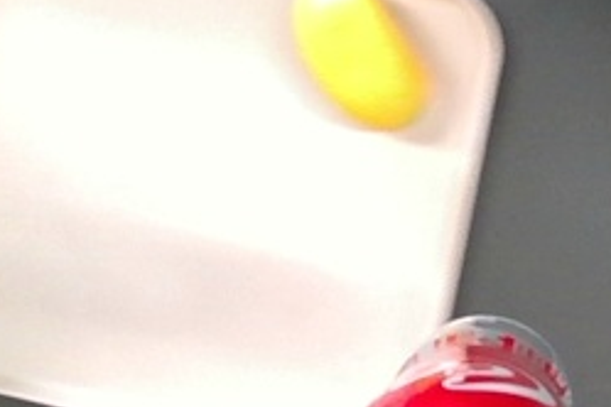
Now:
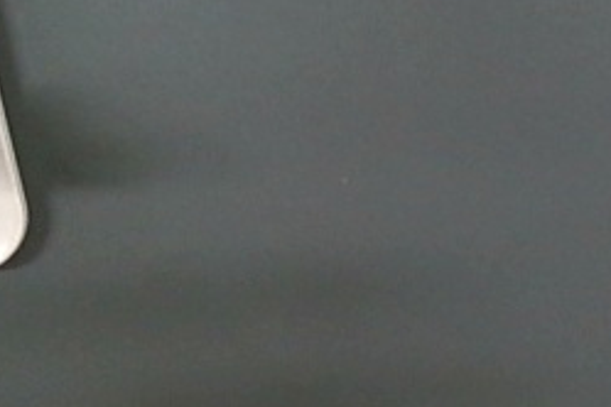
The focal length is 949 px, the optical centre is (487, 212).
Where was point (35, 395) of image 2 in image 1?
out of view
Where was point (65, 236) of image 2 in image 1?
out of view
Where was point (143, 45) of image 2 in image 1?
out of view
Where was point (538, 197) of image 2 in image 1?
out of view
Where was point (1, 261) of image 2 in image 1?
out of view
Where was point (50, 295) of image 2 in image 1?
out of view
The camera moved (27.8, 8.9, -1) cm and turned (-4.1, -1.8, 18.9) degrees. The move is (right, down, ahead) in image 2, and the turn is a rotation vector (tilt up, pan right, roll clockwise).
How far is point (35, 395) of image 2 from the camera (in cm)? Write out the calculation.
In image 1: out of view, so can't triangulate
Depth by eye ≈ 56.2 cm
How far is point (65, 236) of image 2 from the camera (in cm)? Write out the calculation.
In image 1: out of view, so can't triangulate
Depth by eye ≈ 53.8 cm
